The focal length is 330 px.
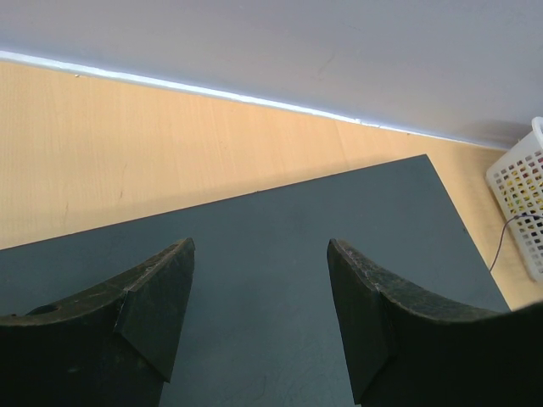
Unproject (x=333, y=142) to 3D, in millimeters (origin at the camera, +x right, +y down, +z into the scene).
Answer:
(70, -77, 392)

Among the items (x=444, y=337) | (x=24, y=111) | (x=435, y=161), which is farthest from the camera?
(x=435, y=161)

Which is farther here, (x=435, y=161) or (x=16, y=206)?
(x=435, y=161)

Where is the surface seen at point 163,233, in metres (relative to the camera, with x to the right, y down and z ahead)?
(-0.069, 0.016, 0.206)

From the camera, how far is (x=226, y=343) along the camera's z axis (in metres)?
0.200

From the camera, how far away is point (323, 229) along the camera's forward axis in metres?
0.273

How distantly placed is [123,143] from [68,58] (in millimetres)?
83

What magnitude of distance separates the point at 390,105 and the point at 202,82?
246 millimetres

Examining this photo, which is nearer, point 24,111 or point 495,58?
point 24,111

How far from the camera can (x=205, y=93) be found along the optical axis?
1.068ft

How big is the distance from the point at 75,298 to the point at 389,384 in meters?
0.079

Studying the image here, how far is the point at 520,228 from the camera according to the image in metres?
0.500

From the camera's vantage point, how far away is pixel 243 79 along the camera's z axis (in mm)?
331

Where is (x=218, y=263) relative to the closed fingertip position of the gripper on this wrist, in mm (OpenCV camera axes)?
(-30, 20, 67)

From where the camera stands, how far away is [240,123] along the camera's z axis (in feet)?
1.094

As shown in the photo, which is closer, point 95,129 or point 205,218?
point 205,218

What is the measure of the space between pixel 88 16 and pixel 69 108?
2.71 inches

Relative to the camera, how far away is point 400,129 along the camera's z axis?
478mm

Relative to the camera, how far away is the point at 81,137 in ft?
0.819

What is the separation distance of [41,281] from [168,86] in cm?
20.7

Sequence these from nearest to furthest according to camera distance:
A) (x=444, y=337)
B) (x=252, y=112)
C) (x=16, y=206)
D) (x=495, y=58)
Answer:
(x=444, y=337), (x=16, y=206), (x=252, y=112), (x=495, y=58)

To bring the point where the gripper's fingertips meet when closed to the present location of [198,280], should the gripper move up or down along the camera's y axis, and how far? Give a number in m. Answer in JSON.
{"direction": "down", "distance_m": 0.028}

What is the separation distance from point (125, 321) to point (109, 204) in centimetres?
18.2

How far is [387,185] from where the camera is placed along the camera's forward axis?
1.110ft

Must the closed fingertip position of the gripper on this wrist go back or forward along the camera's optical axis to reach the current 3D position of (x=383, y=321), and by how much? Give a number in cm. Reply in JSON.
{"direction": "back", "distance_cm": 7.4}

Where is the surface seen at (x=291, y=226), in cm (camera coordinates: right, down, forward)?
(1.4, 1.4, 25.8)

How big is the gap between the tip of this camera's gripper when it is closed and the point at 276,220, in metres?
0.104
